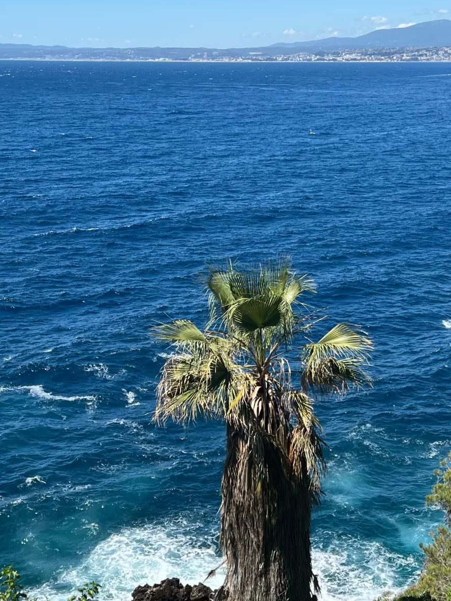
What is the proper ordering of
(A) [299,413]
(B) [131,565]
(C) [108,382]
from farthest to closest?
(C) [108,382] > (B) [131,565] > (A) [299,413]

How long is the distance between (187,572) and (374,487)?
9.74 meters

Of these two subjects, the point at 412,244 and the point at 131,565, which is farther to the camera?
the point at 412,244

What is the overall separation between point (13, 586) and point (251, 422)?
542 cm

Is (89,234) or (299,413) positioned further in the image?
(89,234)

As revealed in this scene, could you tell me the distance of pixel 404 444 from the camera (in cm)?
3591

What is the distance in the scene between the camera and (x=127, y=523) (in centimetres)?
3073

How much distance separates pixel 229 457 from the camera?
50.6 feet

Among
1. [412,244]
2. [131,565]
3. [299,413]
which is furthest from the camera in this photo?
[412,244]

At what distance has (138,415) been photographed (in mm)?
38274

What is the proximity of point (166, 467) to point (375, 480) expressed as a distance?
9.55 meters

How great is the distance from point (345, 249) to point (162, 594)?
42.8 meters

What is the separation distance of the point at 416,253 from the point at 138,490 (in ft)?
125

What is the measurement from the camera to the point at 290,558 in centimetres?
1592

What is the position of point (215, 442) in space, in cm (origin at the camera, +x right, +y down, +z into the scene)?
(-51, 713, 3723)

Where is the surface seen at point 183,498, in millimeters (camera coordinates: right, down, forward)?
(-1796, 8585, 32330)

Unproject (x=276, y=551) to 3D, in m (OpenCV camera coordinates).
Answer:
(1.09, 5.31, 15.74)

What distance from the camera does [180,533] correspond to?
30.3 m

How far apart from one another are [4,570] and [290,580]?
24.1ft

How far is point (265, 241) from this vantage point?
6453cm

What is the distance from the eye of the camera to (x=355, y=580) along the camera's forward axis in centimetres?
2762

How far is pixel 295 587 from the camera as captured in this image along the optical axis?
16.3m
